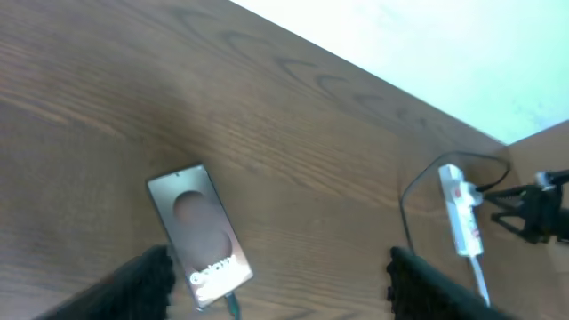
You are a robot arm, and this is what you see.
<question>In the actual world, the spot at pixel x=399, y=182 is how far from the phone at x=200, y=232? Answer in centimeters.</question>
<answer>approximately 42.4 centimeters</answer>
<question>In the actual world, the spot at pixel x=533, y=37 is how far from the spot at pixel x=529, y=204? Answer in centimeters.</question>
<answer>approximately 37.9 centimeters</answer>
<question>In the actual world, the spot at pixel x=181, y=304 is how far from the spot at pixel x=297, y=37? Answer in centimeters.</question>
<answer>approximately 54.1 centimeters</answer>
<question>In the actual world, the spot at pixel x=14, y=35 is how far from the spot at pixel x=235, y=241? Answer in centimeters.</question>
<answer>approximately 36.2 centimeters</answer>
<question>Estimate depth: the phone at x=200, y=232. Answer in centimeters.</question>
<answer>approximately 35.0 centimeters</answer>
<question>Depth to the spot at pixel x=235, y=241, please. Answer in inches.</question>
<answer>approximately 14.4 inches</answer>
